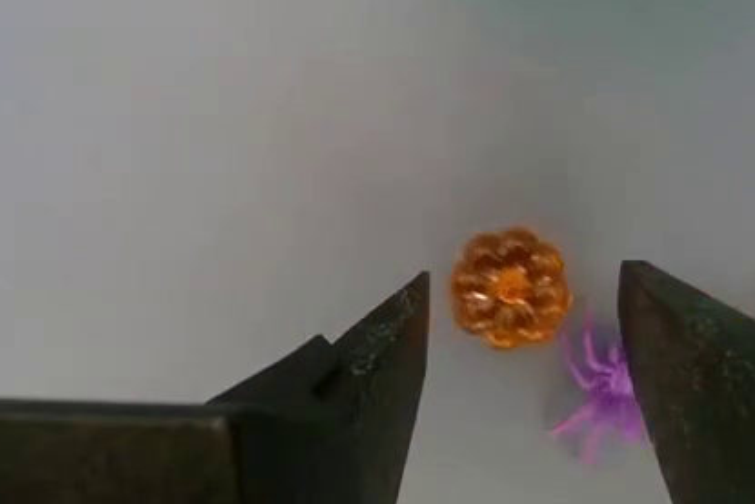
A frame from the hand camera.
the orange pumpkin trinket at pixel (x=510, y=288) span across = 23 millimetres.
